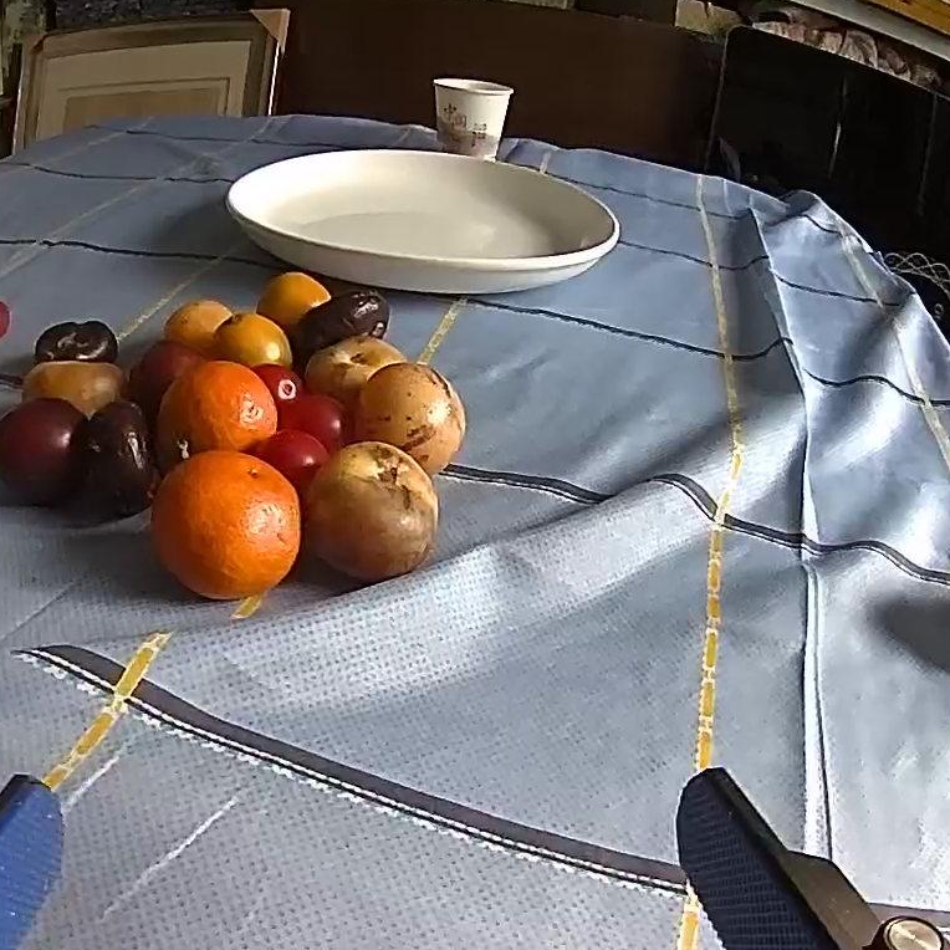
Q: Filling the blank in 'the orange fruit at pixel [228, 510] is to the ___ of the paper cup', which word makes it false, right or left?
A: right
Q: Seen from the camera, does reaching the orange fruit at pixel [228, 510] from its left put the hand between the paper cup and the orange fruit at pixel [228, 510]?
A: no
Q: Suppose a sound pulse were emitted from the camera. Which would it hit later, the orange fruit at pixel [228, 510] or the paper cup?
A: the paper cup
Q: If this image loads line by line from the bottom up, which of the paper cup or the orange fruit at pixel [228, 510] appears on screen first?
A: the orange fruit
